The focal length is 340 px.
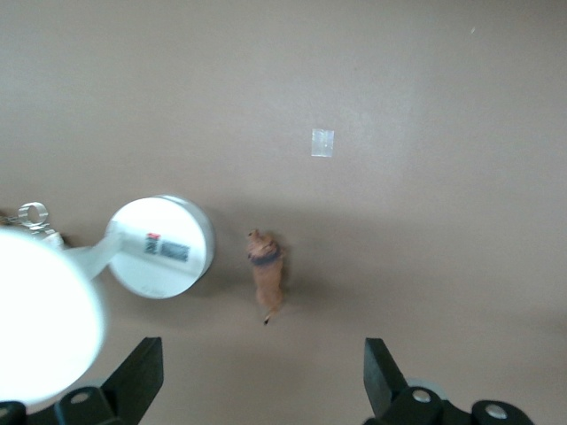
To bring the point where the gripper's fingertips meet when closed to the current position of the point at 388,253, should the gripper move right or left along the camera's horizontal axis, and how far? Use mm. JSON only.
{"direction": "right", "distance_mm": 129}

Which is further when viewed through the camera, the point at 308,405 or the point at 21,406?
the point at 308,405

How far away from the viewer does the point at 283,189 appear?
15.69 inches

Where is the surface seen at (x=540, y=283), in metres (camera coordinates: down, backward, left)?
(0.077, -0.391, -0.292)

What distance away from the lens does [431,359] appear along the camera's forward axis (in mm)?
415

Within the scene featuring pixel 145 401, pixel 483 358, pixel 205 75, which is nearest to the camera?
pixel 145 401

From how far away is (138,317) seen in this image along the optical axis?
17.34 inches

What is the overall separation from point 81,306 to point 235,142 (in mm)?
244

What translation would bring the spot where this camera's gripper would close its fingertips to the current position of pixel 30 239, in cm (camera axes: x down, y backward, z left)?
(-4.9, -3.4, 13.9)

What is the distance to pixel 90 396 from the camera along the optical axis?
104mm

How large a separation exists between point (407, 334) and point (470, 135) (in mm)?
241

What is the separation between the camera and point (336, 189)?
39.4 centimetres

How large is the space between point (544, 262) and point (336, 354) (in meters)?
0.26

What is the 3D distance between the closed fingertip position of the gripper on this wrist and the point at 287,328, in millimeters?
272

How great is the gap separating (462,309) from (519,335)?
0.07m

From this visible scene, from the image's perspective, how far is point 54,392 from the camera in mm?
220

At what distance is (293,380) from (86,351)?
288 millimetres

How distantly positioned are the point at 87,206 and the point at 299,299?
0.28 m

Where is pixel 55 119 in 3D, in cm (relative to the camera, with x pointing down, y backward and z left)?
(-11.6, -40.8, 27.7)

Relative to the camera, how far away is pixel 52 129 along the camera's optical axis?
410mm

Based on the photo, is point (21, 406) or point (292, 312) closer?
point (21, 406)

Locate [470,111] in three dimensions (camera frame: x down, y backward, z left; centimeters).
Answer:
(-11.4, -36.8, -19.9)

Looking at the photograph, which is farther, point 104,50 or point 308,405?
point 308,405

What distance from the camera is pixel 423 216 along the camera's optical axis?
39.0 cm

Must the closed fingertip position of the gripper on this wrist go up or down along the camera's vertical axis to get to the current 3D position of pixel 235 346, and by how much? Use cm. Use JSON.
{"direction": "down", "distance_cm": 10.3}

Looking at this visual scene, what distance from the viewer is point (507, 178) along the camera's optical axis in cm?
37.5

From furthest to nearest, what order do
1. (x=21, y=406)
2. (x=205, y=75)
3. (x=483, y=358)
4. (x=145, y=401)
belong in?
(x=483, y=358) > (x=205, y=75) > (x=145, y=401) > (x=21, y=406)
